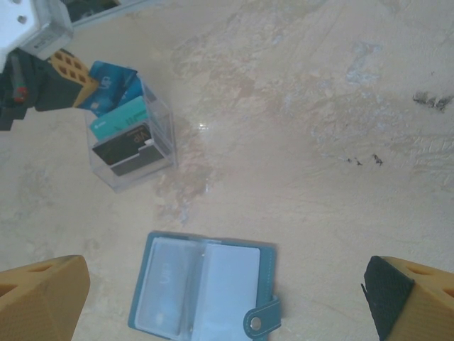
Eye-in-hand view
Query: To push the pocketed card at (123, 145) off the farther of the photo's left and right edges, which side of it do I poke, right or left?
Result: Left
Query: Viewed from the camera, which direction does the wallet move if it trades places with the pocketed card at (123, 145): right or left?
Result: Left
